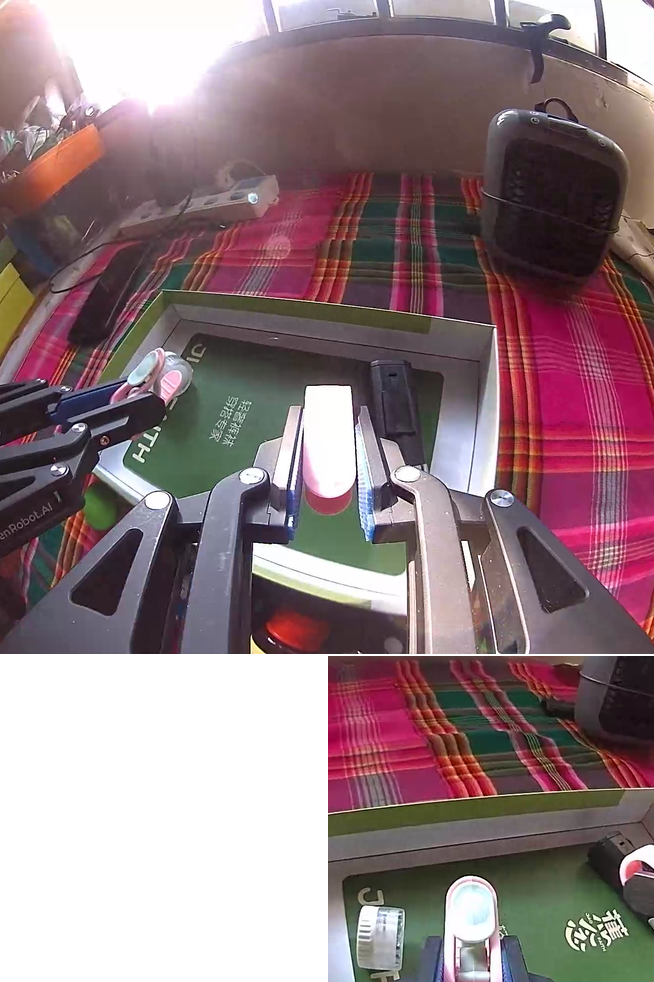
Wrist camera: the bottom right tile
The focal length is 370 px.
Prompt: Tell me if the small white jar near (381, 940) would slide into a 3 cm opening without touching the sides.
[A] Yes
[B] No
Response: [A] Yes

Prompt: If I'm looking through this camera, how far away is the round lens near (472, 937)?
[A] 19 cm
[B] 6 cm
[C] 11 cm
[D] 34 cm
Response: [C] 11 cm

Prompt: How do the grey heater near (638, 679) and the small white jar near (381, 940) compare, which is closer to the camera?
[A] the small white jar
[B] the grey heater
Response: [A] the small white jar

